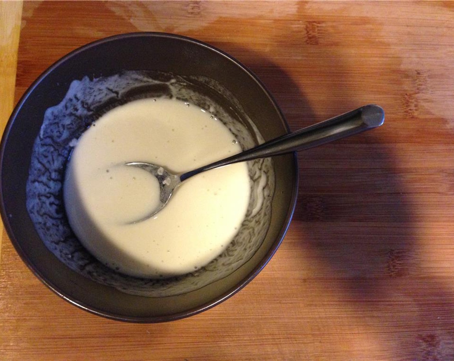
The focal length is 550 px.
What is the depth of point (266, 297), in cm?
35.9
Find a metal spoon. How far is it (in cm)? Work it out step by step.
Position in the image: (274, 146)
Opposite edges: (136, 221), (383, 112)
Size in the image = √((383 - 136)² + (221 - 112)²) = 270 px
Real size ≈ 14.5 cm
Depth = focal length · real size / size in the image = 550 · 14.5 / 270 = 29.5 cm
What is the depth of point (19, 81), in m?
0.371
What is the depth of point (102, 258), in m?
0.368
